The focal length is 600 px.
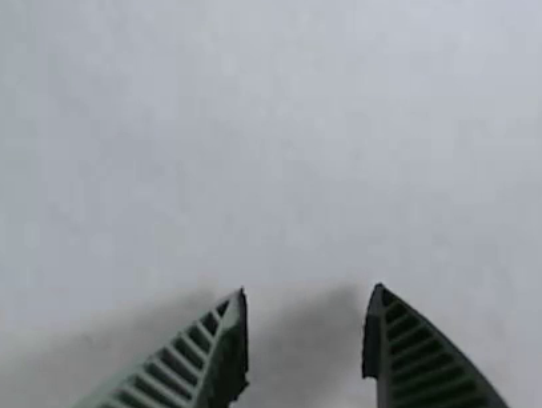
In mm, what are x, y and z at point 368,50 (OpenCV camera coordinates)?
(22, -35, 136)

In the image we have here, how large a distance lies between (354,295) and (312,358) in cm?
1.6

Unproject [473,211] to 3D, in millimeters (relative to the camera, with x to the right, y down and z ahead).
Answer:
(46, 2, 135)

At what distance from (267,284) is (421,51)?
0.208 ft

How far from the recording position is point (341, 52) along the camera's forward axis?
136mm

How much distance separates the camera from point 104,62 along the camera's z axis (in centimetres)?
13.2

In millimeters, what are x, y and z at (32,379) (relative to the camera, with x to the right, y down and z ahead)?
(-50, 37, 127)

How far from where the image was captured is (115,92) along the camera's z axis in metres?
0.13

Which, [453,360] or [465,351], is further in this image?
[465,351]

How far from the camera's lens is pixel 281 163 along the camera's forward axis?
0.13 metres

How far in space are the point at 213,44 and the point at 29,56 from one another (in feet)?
0.13

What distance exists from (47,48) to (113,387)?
0.08 metres

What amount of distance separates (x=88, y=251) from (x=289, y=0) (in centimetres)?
7.1

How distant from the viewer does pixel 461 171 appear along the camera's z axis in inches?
5.33

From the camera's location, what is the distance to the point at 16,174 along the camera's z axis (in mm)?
129

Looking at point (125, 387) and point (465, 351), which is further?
point (465, 351)

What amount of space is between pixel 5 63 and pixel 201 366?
7.8 centimetres

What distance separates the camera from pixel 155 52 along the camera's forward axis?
0.436ft

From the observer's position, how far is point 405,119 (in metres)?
0.14

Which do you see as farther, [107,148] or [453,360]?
[107,148]

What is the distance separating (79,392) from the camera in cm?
12.7
